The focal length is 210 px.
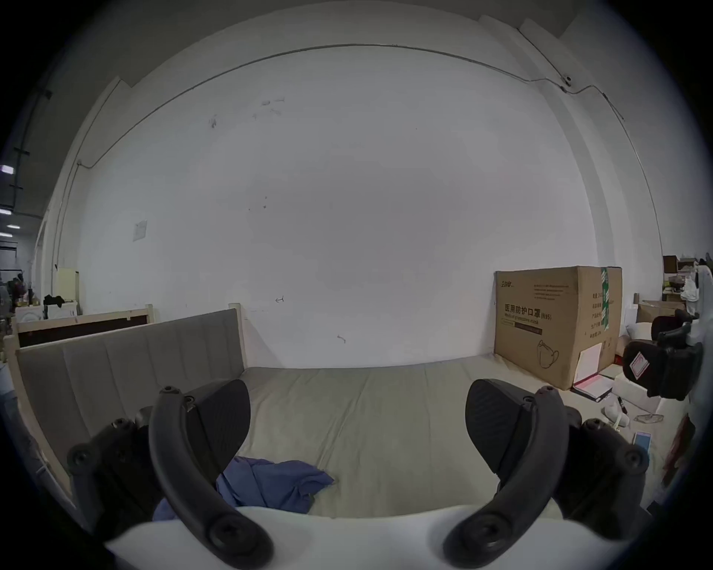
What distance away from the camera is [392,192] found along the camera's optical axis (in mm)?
1101

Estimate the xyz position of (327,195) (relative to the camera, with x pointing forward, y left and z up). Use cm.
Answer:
(110.6, 16.3, 51.1)

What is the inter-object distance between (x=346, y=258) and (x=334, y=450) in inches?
34.59

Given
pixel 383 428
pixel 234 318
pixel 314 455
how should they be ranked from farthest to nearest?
pixel 234 318 → pixel 383 428 → pixel 314 455

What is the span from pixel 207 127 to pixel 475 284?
7.689 ft

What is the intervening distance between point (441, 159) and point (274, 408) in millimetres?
1561

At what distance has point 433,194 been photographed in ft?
3.594

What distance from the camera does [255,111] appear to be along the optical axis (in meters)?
1.117

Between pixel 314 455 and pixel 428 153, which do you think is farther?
pixel 428 153

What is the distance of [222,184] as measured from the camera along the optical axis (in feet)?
3.665

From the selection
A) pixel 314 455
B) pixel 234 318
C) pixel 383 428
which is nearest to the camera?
pixel 314 455

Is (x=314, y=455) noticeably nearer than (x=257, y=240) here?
Yes

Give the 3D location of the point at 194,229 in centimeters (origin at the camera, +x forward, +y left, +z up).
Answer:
(112.2, 110.3, 38.1)

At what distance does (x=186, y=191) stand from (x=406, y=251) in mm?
1615

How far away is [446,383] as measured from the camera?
31.90 inches

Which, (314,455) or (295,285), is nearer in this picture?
(314,455)

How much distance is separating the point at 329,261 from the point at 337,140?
0.767 meters

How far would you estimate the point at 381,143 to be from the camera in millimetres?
1096

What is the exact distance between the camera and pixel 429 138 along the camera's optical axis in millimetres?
1087

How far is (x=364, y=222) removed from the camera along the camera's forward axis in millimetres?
1106

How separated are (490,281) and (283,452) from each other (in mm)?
1292

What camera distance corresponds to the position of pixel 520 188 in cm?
105.7

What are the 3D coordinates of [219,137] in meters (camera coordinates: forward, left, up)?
(1.120, 1.049, 1.133)
